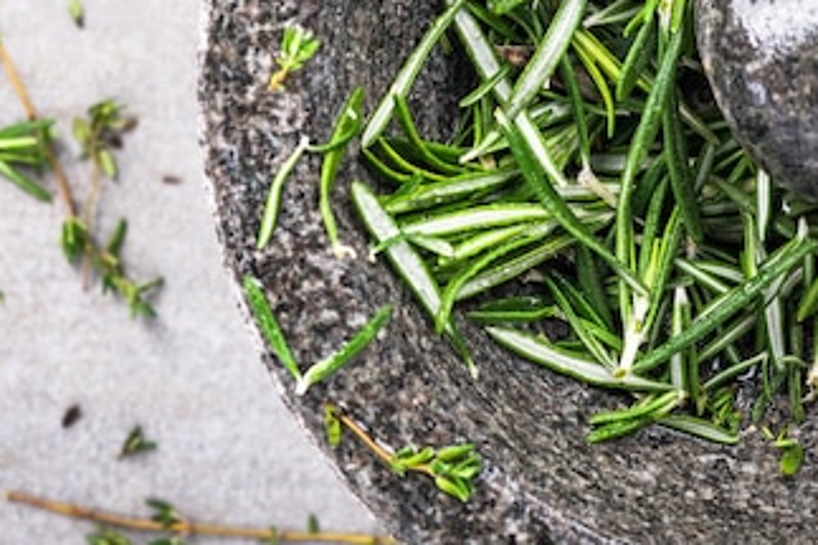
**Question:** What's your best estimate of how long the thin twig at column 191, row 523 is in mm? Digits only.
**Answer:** 58

